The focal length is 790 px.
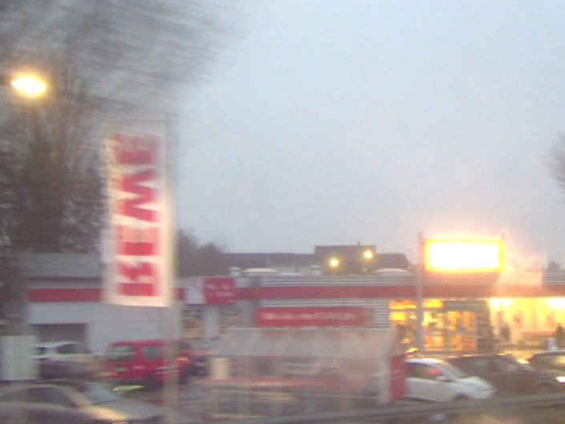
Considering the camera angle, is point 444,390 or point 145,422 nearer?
point 145,422

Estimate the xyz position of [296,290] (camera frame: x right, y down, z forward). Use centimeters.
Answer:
(78, 442, 4552)

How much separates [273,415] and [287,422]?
1.29 ft

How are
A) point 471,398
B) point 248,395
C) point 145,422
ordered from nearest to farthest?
1. point 145,422
2. point 471,398
3. point 248,395

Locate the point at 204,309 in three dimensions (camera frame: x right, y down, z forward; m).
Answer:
(-4.53, 5.49, 45.64)

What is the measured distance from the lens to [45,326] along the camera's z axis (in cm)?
4395

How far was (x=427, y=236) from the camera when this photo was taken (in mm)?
47463

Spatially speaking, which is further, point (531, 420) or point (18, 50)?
point (531, 420)

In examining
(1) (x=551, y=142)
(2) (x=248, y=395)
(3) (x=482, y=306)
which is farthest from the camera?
(3) (x=482, y=306)

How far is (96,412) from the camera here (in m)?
17.7

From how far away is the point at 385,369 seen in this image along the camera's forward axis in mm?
19703

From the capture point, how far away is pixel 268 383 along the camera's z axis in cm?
2194

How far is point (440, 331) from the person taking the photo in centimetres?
5533

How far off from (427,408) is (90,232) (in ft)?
53.0

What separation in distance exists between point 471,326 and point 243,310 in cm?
1498

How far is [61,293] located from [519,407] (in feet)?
90.9

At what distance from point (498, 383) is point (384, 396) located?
5.90m

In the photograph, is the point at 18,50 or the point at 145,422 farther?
the point at 145,422

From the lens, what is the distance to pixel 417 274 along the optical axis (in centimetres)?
4836

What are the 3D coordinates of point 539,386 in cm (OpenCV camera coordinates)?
(768, 502, 2353)

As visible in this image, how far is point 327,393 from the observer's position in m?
20.3

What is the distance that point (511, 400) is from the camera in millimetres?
20960

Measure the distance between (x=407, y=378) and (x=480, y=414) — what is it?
229 centimetres
